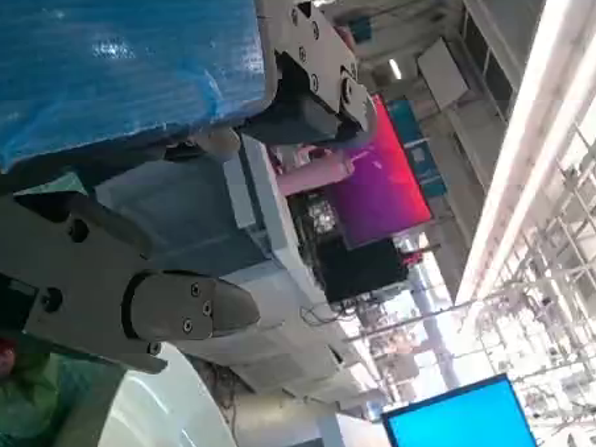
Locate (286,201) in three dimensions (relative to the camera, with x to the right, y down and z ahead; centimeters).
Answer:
(-4.3, -8.4, 195.6)

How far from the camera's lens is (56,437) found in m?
0.307

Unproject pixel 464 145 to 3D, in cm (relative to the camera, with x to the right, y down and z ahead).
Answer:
(161.2, -75.2, 506.6)

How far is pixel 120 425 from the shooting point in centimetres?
36.4

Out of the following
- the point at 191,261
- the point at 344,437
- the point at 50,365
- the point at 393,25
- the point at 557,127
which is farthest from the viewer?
the point at 393,25

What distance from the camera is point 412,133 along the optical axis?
482.0 cm

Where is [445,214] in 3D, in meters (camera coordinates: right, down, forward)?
(1.457, -0.090, 5.190)

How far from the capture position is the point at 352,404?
5.075m

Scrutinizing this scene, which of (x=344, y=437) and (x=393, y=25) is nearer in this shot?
(x=344, y=437)

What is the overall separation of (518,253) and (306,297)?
3768 mm

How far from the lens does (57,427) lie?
310 millimetres

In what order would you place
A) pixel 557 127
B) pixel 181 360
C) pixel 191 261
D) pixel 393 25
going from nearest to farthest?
pixel 181 360
pixel 191 261
pixel 557 127
pixel 393 25

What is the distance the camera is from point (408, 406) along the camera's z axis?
4.555 ft

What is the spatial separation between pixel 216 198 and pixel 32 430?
169.7cm

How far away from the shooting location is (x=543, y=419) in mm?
4894

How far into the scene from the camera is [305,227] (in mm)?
2068

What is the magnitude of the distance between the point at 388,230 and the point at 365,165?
0.261m

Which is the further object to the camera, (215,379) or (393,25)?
(393,25)

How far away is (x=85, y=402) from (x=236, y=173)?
1401mm

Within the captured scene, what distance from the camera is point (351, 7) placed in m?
4.711

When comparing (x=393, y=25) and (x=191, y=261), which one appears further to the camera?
(x=393, y=25)

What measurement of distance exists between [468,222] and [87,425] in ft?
16.533

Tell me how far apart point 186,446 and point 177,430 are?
18 mm
